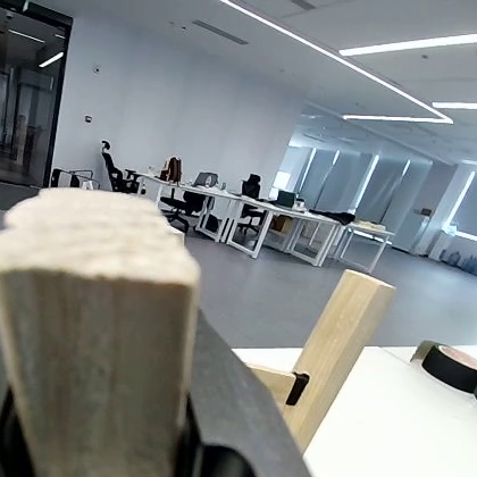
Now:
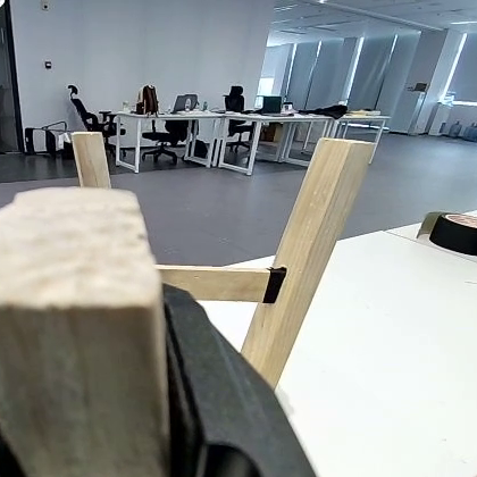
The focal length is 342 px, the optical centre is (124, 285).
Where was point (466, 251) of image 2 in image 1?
[455, 385]
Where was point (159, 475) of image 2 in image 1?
on the gripper
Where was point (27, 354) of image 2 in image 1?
on the gripper
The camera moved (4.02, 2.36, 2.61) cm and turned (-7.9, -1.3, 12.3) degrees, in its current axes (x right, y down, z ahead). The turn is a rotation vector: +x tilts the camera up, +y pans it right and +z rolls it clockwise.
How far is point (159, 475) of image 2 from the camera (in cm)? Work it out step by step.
Match in image 1: it moves with the camera, so can't triangulate
Depth ≈ 6.1 cm
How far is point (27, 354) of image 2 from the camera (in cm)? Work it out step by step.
Match in image 1: it moves with the camera, so can't triangulate
Depth ≈ 4.8 cm
